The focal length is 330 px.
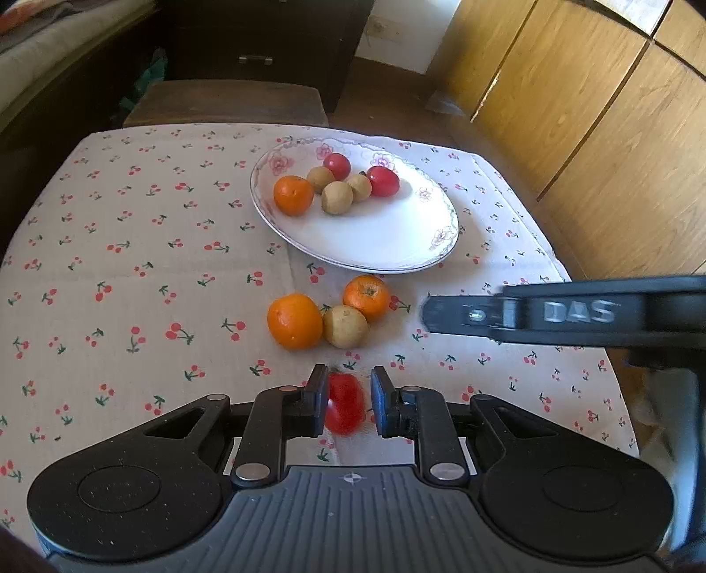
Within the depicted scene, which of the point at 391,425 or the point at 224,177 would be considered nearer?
the point at 391,425

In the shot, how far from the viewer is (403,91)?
1.247 metres

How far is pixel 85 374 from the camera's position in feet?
0.494

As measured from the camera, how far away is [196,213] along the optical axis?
253 millimetres

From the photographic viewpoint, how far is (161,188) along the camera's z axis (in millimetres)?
258

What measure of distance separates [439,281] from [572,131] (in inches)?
28.77

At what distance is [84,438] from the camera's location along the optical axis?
13.0cm

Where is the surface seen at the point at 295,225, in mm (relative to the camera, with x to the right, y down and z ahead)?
(-47, -60, 264)

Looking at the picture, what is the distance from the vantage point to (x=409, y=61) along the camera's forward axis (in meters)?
1.147

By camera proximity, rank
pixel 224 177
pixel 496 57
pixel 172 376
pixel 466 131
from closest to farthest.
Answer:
1. pixel 172 376
2. pixel 224 177
3. pixel 496 57
4. pixel 466 131

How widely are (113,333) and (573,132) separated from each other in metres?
0.968

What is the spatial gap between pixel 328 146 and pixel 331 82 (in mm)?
715

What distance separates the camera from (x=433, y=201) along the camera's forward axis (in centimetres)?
31.3

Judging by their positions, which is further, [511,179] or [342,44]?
[511,179]

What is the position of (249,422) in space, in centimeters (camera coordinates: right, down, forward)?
(-2.8, 3.4, 8.2)

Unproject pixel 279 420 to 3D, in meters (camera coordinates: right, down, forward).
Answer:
(-0.020, 0.034, 0.085)

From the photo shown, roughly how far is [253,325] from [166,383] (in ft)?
0.228

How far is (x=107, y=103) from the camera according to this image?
0.388 m

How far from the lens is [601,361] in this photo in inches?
11.35

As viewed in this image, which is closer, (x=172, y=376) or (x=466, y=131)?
(x=172, y=376)

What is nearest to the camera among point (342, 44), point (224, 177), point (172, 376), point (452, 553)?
point (452, 553)

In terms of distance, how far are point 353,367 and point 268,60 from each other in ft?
2.981

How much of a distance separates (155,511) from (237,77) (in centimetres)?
101.3
